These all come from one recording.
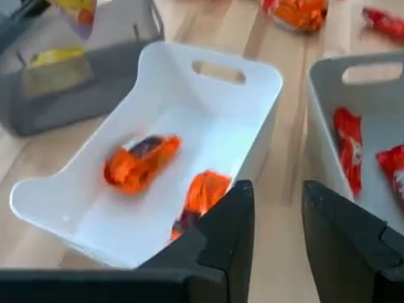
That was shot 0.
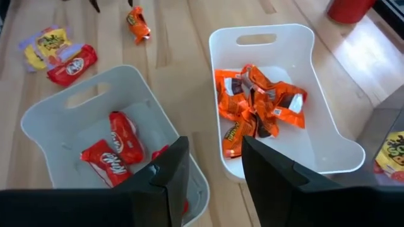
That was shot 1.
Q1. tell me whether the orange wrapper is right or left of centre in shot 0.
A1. left

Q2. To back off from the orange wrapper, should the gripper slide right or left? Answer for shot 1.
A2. right

